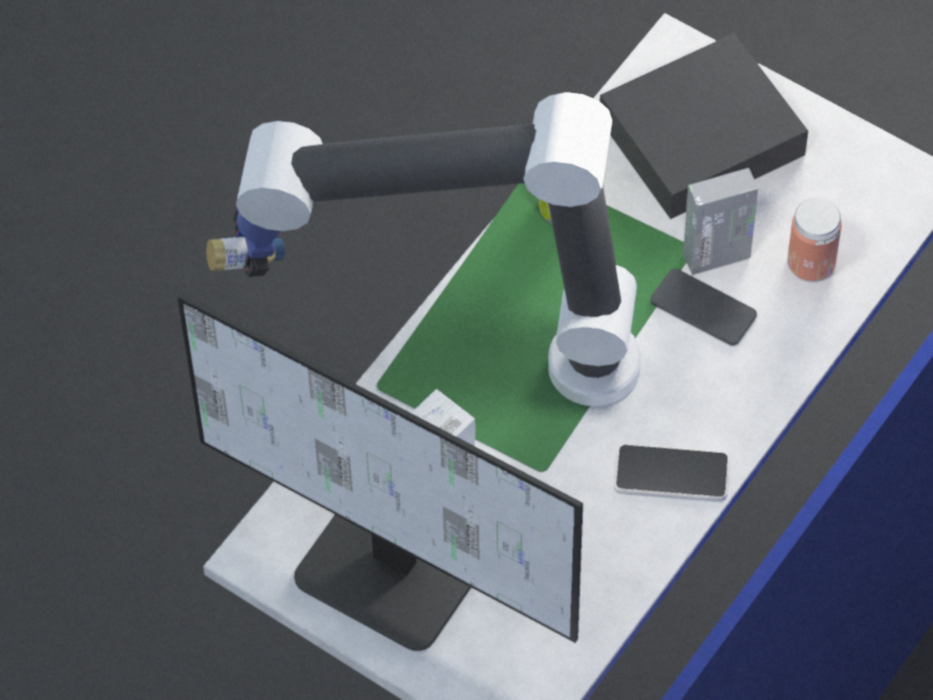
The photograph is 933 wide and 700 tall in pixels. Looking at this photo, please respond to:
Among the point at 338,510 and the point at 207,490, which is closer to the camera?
the point at 338,510

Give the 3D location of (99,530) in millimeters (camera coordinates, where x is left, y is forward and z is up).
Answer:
(612, 5483, -302)

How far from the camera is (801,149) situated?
4.835 m

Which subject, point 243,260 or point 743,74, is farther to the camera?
point 743,74

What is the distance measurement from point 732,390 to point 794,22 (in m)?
1.550

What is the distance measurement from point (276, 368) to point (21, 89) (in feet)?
6.352

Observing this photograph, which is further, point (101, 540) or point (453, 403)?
point (101, 540)

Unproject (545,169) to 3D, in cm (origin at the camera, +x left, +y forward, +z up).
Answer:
(-10.0, 417.4, 23.0)

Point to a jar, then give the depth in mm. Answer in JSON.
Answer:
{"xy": [815, 239], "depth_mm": 4649}

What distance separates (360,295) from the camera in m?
5.724

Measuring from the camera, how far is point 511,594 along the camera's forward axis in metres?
4.318

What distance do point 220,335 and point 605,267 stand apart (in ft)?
1.794

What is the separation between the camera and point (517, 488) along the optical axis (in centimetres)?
406.9

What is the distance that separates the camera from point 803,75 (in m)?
5.966

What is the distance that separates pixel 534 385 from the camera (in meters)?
4.652

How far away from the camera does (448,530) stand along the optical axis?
4.274m

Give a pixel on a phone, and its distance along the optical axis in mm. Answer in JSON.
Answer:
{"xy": [703, 306], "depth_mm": 4708}

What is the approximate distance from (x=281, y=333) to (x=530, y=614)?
4.792ft

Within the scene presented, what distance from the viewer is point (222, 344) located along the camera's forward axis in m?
4.217
